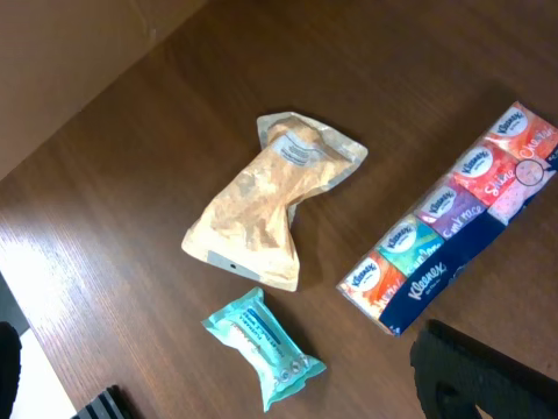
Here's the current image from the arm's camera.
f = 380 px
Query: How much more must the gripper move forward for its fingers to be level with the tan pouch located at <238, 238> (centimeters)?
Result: approximately 31.7 cm
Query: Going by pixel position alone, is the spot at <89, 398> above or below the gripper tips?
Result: below
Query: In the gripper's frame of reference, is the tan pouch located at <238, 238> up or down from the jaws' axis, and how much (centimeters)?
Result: down by 15.4 cm
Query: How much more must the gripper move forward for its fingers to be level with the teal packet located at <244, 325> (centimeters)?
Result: approximately 24.1 cm
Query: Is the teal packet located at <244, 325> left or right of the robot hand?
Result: right
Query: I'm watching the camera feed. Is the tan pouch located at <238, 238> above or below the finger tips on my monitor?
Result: above
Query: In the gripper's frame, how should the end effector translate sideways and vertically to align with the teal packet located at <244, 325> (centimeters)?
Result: right by 1.5 cm and down by 21.8 cm
